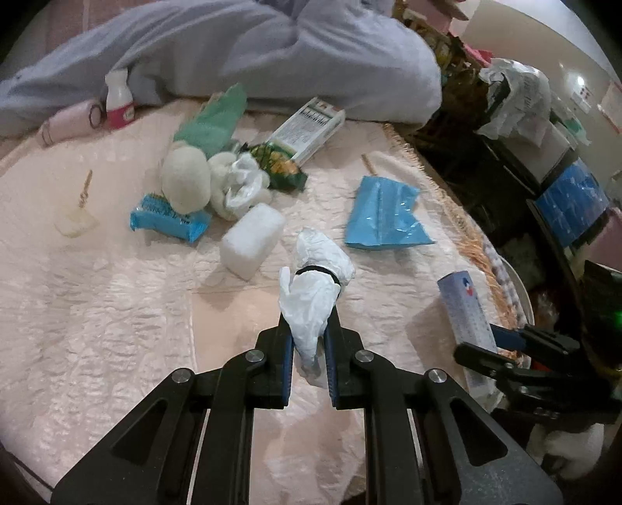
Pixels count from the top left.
The surface at x=201, y=364 has a depth from the camera of 14.3 centimeters.
Out of the surface at x=457, y=178 and the surface at x=122, y=283, closest to the camera is the surface at x=122, y=283.
The surface at x=165, y=71 is at a depth of 23.9 centimeters.
Straight-line distance, the surface at x=165, y=71 to the surface at x=457, y=178: 156.8 centimeters.
Relative to the camera, the surface at x=273, y=152 sits at a depth of 25.5 centimeters.
The surface at x=490, y=269 and the surface at x=402, y=61 sit about 31.5 centimeters from each other.
The camera sees the surface at x=490, y=269 at a depth of 24.4 centimeters.
